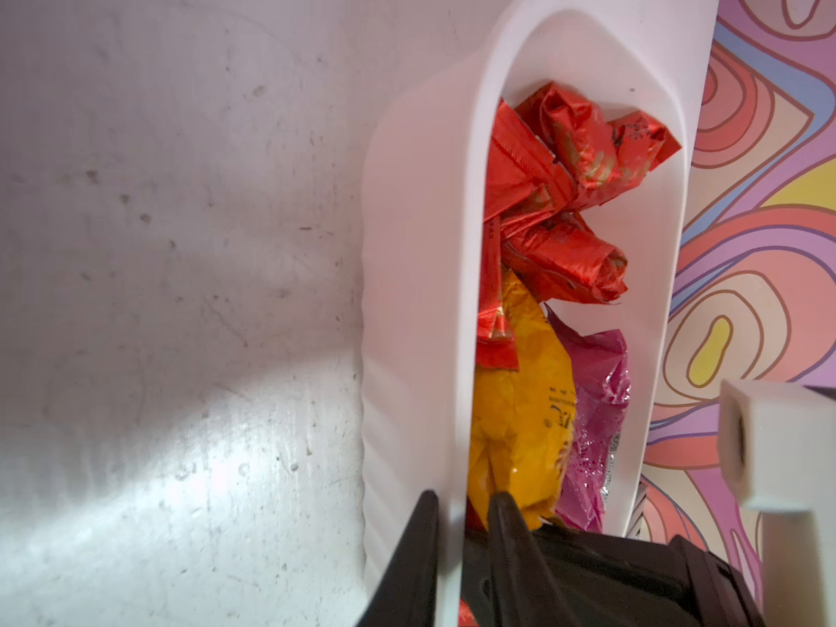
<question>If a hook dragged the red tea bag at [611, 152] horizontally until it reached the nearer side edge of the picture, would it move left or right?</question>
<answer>right</answer>
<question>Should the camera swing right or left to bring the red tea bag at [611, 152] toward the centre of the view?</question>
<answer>right</answer>
